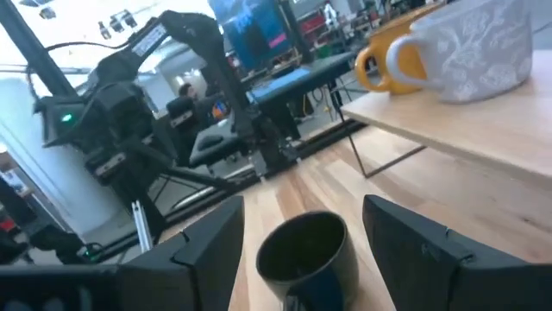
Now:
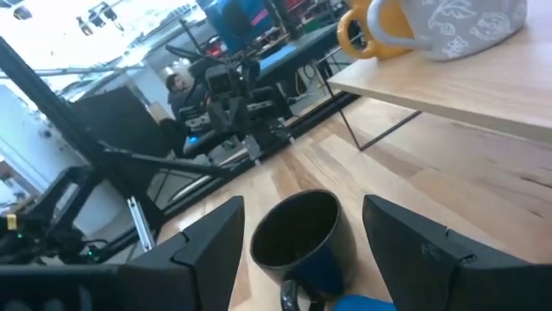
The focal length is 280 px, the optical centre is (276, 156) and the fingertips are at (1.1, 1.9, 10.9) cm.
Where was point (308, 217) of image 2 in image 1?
[312, 237]
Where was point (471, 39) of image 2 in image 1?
[480, 86]
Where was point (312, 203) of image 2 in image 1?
[318, 225]
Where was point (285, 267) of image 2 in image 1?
[288, 283]
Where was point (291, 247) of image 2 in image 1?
[295, 265]
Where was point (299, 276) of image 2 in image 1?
[301, 293]
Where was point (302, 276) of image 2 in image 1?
[304, 293]
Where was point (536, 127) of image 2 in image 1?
[535, 173]
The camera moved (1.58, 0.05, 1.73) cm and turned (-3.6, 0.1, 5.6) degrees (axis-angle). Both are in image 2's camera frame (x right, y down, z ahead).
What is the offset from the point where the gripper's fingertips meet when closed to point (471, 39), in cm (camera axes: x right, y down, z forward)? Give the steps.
Same point in image 1: (480, 86)
Lens distortion: small
With the camera's turn undone = (480, 86) rotated by (3.6, -0.1, -5.6) degrees = (475, 47)
Disparity in y = 47 - 39 = 8 px, too small to triangulate
Depth: about 25.4 cm
Right of the camera: about 17.9 cm
Down from the camera: about -10.7 cm
From the fingertips = (right, down, depth) - fingertips = (17.9, -10.7, 25.4) - (1.1, 1.9, 10.9) = (16.8, -12.6, 14.5) cm
Between the fingers? no
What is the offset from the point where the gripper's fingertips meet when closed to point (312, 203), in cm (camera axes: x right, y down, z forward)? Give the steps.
Same point in image 1: (318, 225)
Lens distortion: small
With the camera's turn undone = (318, 225) rotated by (3.6, -0.1, -5.6) degrees = (323, 202)
Disparity in x = 323 - 312 = 11 px
Pixels from centre = 323 - 276 = 47 px
Depth = (focal length * move right - pixels from centre * move ahead) / disparity = (280 * 1.58 - 47 * 1.73) / 11 = (442.4 - 81.31) / 11 = 361.09 / 11 = 32.8 cm
Right of the camera = (x - centre x) * depth / focal length = (312 - 276) * 32.8 / 280 = 4.2 cm
Down from the camera = (y - centre y) * depth / focal length = (203 - 156) * 32.8 / 280 = 5.5 cm
From the fingertips = (right, down, depth) - fingertips = (4.2, 5.5, 32.8) - (1.1, 1.9, 10.9) = (3.1, 3.6, 21.9) cm
Between the fingers? no
